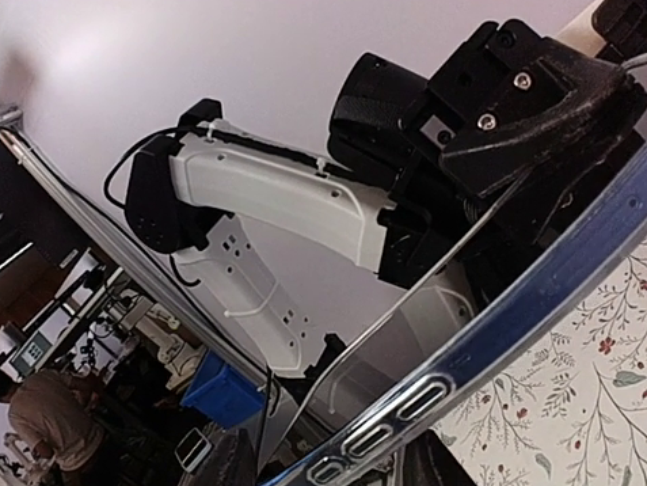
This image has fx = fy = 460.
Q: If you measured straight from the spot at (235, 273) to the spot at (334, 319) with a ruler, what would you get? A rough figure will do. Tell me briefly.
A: My estimate is 377 mm.
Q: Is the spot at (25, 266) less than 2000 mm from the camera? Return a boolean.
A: False
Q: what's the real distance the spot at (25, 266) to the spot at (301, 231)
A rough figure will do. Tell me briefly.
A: Looks like 5650 mm.
